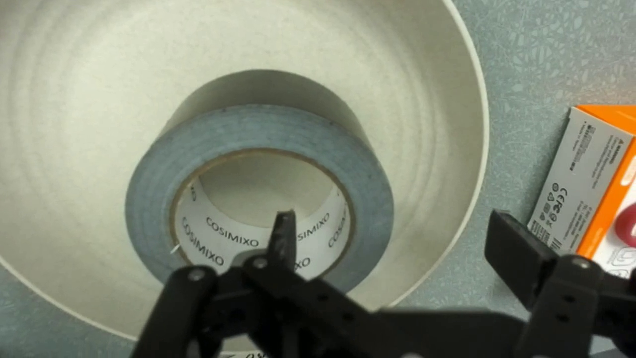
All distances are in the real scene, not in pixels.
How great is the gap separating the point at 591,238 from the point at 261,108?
183 mm

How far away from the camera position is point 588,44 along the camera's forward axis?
0.602 ft

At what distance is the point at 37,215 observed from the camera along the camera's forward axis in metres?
0.196

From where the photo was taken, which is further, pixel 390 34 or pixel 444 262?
pixel 444 262

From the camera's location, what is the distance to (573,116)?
19.7 cm

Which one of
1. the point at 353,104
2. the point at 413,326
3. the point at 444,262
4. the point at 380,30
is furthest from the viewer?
the point at 444,262

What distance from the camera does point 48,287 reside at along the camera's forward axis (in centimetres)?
20.4

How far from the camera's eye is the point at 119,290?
222 mm

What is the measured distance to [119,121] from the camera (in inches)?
7.20

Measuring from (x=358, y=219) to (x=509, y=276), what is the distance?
2.44 inches

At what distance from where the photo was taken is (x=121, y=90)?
17.5 centimetres

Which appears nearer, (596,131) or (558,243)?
(596,131)

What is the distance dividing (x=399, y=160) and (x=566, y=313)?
12.2cm

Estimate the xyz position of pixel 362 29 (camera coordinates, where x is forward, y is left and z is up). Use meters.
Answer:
(0.165, -0.020, 0.068)

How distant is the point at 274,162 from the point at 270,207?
0.092 feet

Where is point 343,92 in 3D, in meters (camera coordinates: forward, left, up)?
(0.182, -0.012, 0.044)

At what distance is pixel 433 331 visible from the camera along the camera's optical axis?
0.089 m

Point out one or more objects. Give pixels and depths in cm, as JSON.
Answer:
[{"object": "plate", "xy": [432, 119], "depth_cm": 18.3}]
